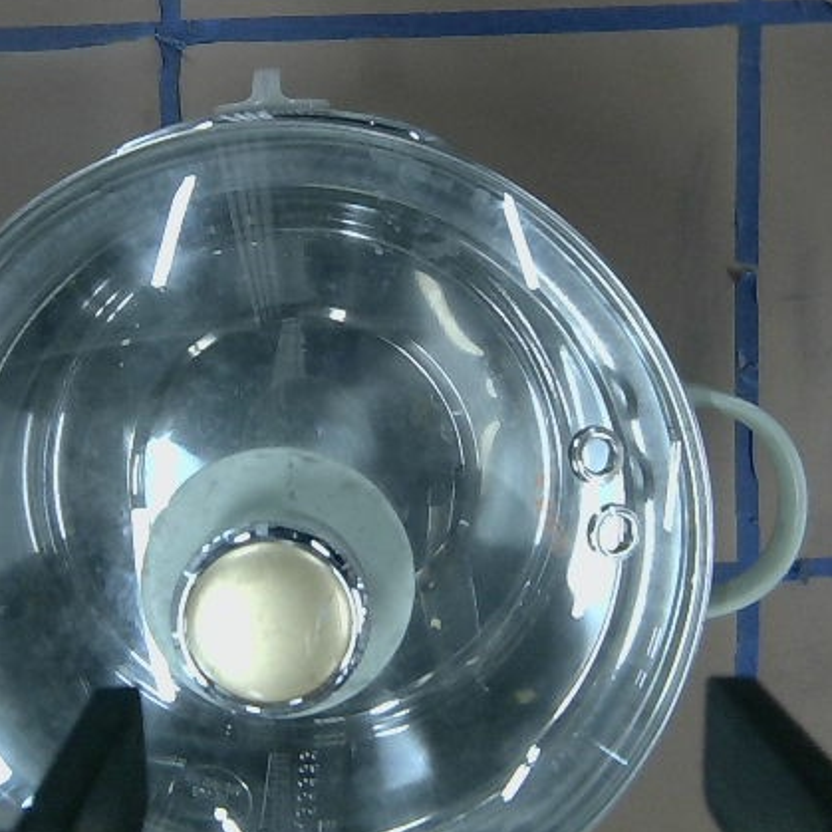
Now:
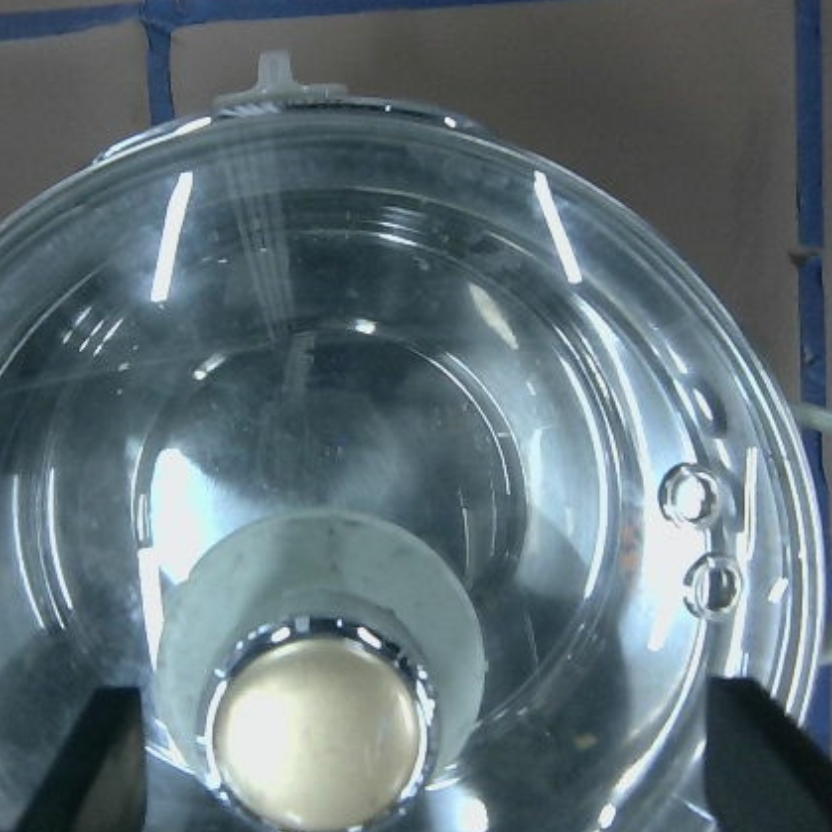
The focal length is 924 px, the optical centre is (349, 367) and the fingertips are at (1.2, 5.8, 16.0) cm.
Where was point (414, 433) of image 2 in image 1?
[380, 413]
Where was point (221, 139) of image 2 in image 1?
[219, 140]
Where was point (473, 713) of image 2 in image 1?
[403, 624]
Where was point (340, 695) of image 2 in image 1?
[288, 587]
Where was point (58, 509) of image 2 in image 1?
[66, 453]
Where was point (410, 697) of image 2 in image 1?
[345, 594]
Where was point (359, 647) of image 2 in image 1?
[308, 552]
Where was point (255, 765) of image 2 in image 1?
[214, 643]
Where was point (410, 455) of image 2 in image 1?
[376, 432]
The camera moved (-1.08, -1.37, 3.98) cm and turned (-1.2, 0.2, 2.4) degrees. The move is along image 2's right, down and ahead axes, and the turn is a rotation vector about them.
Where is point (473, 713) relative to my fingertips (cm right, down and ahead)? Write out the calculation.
Same point in image 1: (403, 624)
Lens distortion: small
Without the rotation = (403, 624) rotated by (1.2, -0.2, -2.4) degrees = (410, 601)
Shift in y = 601 - 713 = -112 px
Pixels from centre = 601 - 367 = 234 px
Depth = (focal length × move down - pixels from centre × move ahead) / shift = (924 × (-1.37) - 234 × 3.98) / (-112) = (-1265.88 - 931.32) / (-112) = -2197.2 / (-112) = 19.6 cm
Right of the camera = (x - centre x) × depth / focal length = (473 - 349) × 19.6 / 924 = 2.6 cm
Down from the camera = (y - centre y) × depth / focal length = (713 - 367) × 19.6 / 924 = 7.3 cm
From the fingertips = (right, down, depth) - fingertips = (2.6, 7.3, 19.6) - (1.2, 5.8, 16.0) = (1.4, 1.5, 3.6) cm
Is that point where the fingertips would close? no
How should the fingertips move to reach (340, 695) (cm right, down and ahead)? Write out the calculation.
Same point in image 1: (288, 587)
Lens distortion: small
Without the rotation = (288, 587) rotated by (1.2, -0.2, -2.4) degrees = (294, 569)
Shift in y = 569 - 695 = -126 px
Pixels from centre = 569 - 367 = 202 px
Depth = (focal length × move down - pixels from centre × move ahead) / shift = (924 × (-1.37) - 202 × 3.98) / (-126) = (-1265.88 - 803.96) / (-126) = -2069.84 / (-126) = 16.4 cm
Right of the camera = (x - centre x) × depth / focal length = (340 - 349) × 16.4 / 924 = -0.2 cm
Down from the camera = (y - centre y) × depth / focal length = (695 - 367) × 16.4 / 924 = 5.8 cm
From the fingertips = (right, down, depth) - fingertips = (-0.2, 5.8, 16.4) - (1.2, 5.8, 16.0) = (-1.4, 0.0, 0.4) cm
Is that point where the fingertips would close? yes
